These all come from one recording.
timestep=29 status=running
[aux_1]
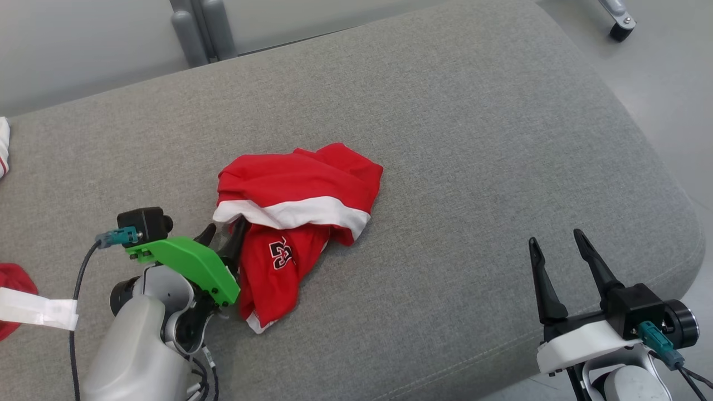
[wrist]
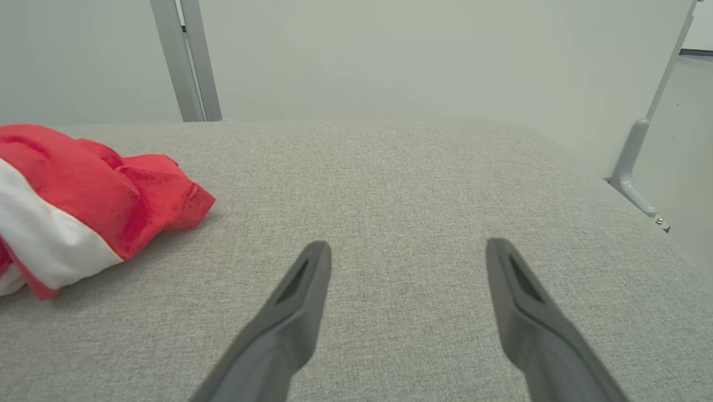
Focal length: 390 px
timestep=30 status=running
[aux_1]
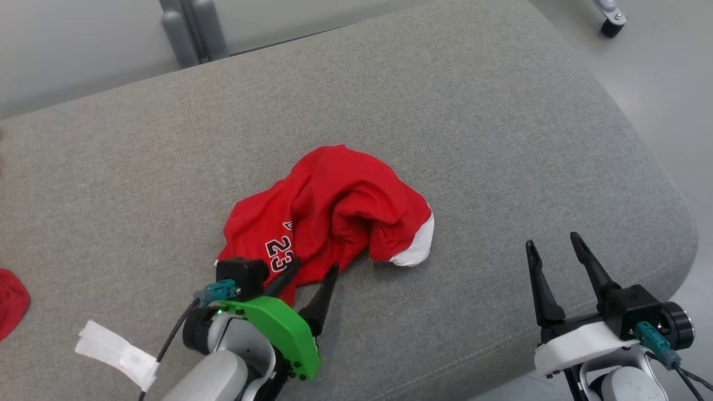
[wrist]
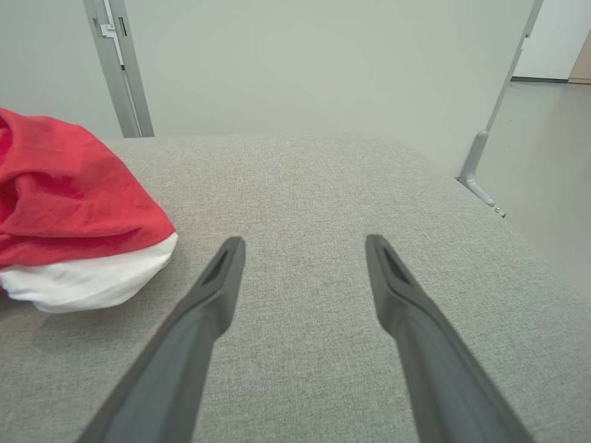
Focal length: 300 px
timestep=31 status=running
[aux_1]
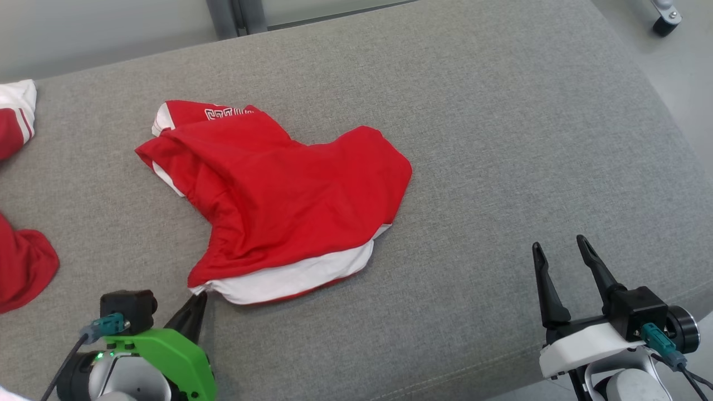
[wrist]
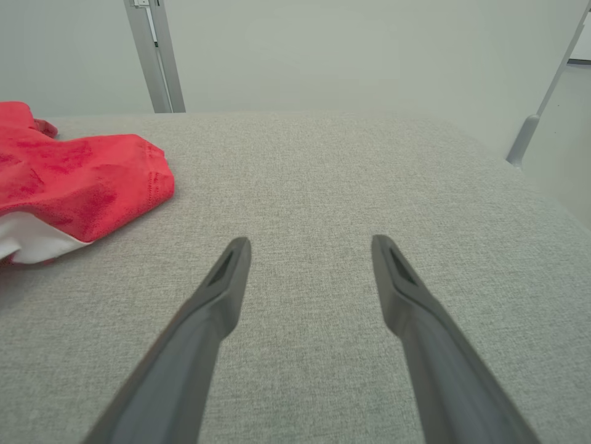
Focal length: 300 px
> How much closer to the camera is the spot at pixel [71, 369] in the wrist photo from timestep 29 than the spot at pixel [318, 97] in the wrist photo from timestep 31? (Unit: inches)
21.8 inches
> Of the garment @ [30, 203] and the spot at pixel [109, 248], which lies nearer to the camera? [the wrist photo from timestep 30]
the garment @ [30, 203]
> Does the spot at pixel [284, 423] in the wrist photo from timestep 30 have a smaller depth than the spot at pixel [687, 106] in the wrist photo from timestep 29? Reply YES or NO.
YES
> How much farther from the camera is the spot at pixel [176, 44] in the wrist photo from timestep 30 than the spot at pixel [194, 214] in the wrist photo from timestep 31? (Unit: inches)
16.2 inches
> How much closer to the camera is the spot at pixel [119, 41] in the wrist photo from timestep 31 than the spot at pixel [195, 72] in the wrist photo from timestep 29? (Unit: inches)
5.2 inches
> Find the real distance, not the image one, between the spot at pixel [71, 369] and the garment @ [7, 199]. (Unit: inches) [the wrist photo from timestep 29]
approximately 3.5 inches
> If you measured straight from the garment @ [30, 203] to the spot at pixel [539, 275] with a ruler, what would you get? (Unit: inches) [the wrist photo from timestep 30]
approximately 14.8 inches
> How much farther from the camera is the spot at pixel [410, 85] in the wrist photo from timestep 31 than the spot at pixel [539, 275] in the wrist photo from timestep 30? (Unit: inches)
19.3 inches
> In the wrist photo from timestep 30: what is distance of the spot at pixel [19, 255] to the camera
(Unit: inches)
approximately 5.9 inches
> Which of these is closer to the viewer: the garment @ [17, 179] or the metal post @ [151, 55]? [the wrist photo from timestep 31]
the garment
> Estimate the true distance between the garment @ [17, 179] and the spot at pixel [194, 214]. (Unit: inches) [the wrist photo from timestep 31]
approximately 4.6 inches
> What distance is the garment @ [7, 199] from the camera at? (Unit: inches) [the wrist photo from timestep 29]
approximately 7.8 inches
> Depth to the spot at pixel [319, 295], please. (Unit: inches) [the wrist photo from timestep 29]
approximately 3.7 inches
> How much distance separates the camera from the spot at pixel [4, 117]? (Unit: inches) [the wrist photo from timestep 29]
approximately 29.9 inches
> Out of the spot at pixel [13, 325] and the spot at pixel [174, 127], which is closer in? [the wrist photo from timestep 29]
the spot at pixel [13, 325]
